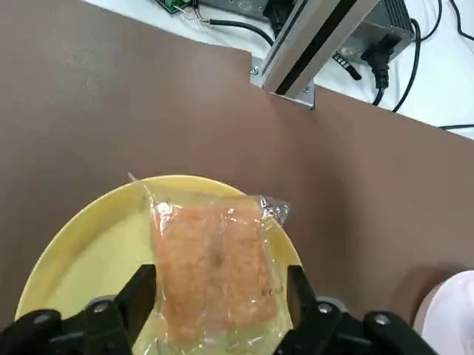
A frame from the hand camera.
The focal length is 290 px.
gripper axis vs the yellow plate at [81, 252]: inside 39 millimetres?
No

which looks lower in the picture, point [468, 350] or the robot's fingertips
Point [468, 350]

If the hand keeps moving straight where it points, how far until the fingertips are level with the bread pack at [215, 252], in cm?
1.8 centimetres

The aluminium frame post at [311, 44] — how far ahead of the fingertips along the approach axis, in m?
0.096 metres

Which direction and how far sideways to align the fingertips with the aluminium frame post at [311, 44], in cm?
Right: 6.6 centimetres

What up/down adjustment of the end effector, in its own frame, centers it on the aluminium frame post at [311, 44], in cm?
Up: 15.1 centimetres

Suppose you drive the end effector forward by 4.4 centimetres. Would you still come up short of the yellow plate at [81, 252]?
No

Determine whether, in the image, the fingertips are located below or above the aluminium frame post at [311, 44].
Below

